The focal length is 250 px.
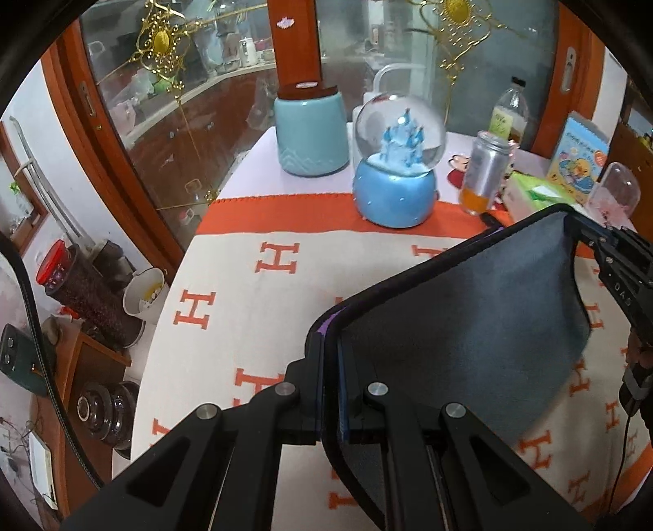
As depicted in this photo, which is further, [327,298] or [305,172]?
[305,172]

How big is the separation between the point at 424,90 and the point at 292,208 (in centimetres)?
47.1

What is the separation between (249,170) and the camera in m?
0.39

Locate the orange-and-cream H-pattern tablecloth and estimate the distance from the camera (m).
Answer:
(253, 294), 0.251 m

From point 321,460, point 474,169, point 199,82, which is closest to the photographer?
point 321,460

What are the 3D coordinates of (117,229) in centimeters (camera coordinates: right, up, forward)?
(-92.7, 21.1, 82.2)

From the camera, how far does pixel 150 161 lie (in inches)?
25.92

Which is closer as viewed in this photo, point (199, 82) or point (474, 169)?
point (474, 169)

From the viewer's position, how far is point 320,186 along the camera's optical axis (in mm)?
347

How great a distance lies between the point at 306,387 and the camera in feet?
0.26

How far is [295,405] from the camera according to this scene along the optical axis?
7.1 cm

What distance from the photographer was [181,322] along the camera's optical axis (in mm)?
236

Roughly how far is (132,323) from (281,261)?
1.20m

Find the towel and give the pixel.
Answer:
(461, 326)

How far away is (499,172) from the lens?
0.24m

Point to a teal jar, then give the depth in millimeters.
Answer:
(312, 130), 300 millimeters

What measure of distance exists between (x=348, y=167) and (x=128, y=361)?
4.329ft

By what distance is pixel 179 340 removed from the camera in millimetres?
224

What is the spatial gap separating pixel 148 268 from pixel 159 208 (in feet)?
1.25

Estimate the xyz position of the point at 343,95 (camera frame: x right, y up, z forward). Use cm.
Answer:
(4.4, 42.9, 48.2)
